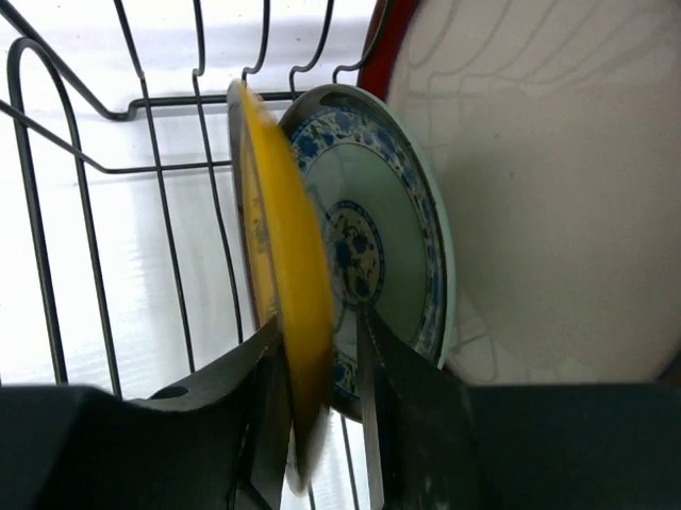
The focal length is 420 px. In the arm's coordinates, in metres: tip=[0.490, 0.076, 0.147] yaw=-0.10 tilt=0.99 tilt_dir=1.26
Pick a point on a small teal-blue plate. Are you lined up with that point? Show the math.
Small teal-blue plate: pixel (365, 170)
Where the gripper would land if lowered vertically: (279, 305)
Error right in the picture: about 0.023 m
Error up in the picture: about 0.059 m
Picture right, in the arm's axes = (cos(yaw), sin(yaw)) = (cos(-0.10), sin(-0.10)) = (0.995, -0.100)
Picture up, in the arm's axes = (-sin(yaw), cos(yaw)) = (0.100, 0.995)
Move = error right * picture right + error up * picture up = 0.023 * (0.995, -0.100) + 0.059 * (0.100, 0.995) = (0.029, 0.056) m
Goal = tip + move = (0.490, 0.076) + (0.029, 0.056) = (0.519, 0.132) m
Length of the move = sqrt(0.029^2 + 0.056^2) = 0.063 m
Lined up (within 0.02 m)? 0.063 >= 0.02, so no
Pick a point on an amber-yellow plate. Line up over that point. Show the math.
Amber-yellow plate: pixel (287, 271)
Where the gripper would land if lowered vertically: (279, 305)
Error right in the picture: about -0.018 m
Error up in the picture: about 0.012 m
Picture right, in the arm's axes = (cos(yaw), sin(yaw)) = (cos(-0.10), sin(-0.10)) = (0.995, -0.100)
Picture up, in the arm's axes = (-sin(yaw), cos(yaw)) = (0.100, 0.995)
Move = error right * picture right + error up * picture up = -0.018 * (0.995, -0.100) + 0.012 * (0.100, 0.995) = (-0.017, 0.014) m
Goal = tip + move = (0.490, 0.076) + (-0.017, 0.014) = (0.473, 0.090) m
Length of the move = sqrt((-0.017)^2 + 0.014^2) = 0.022 m
Lined up before the move (within 0.02 m)? 0.022 >= 0.02, so no
